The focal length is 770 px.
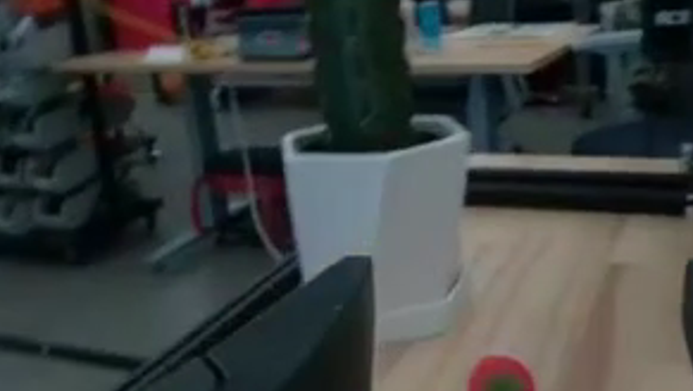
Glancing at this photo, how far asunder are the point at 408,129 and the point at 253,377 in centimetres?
49.1

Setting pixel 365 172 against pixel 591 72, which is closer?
pixel 365 172

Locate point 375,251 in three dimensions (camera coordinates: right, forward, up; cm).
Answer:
(2.1, 53.1, -3.8)

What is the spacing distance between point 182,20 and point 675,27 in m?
2.63

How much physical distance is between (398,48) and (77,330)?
2434 mm

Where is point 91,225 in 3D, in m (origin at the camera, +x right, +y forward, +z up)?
(-1.028, 3.360, -0.118)

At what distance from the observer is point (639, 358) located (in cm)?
49.1

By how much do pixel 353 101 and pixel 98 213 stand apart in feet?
9.93

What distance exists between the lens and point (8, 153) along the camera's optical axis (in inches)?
130.10

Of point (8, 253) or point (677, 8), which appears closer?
point (677, 8)

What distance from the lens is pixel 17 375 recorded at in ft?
8.18

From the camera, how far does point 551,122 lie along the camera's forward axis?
3.39 m

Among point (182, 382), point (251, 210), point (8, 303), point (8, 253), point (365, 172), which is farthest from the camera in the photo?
point (8, 253)

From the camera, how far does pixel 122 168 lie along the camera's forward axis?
3486 millimetres

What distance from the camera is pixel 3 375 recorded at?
250.5cm

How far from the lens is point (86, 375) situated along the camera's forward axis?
2.43 m

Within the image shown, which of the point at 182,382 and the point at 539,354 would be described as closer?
the point at 182,382

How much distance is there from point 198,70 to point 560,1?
197.0 cm

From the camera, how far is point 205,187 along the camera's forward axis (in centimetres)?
330.1

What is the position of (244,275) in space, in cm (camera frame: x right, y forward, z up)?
(-36.8, 297.5, -29.4)

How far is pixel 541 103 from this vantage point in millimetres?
3539

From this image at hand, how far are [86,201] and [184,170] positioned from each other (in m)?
0.57

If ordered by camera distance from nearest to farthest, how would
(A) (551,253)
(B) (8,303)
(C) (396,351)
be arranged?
(C) (396,351) → (A) (551,253) → (B) (8,303)
